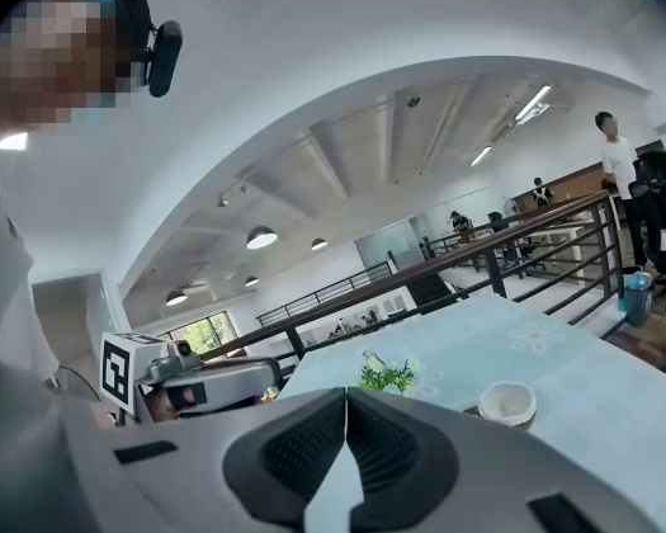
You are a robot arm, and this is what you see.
Query: depth check: pixel x=235, y=382 vs pixel x=470, y=274, which is farther
Answer in a sentence.
Result: Of pixel x=235, y=382 and pixel x=470, y=274, the more distant from the viewpoint is pixel x=470, y=274.
Query: What's the range from the camera to pixel x=336, y=211, in cm? Answer in a sentence.
Result: The distance between the camera and pixel x=336, y=211 comes out to 615cm.
Query: Tell me how far it is between pixel x=336, y=211 and pixel x=412, y=232. Measure in cm. Answer in a sentence.
Result: As the crow flies, pixel x=336, y=211 to pixel x=412, y=232 is 263cm.
Query: I'm wondering how far pixel x=235, y=382 is from pixel x=444, y=174. Measure in cm. Answer in a sentence.
Result: The segment joining pixel x=444, y=174 and pixel x=235, y=382 has a length of 721cm.
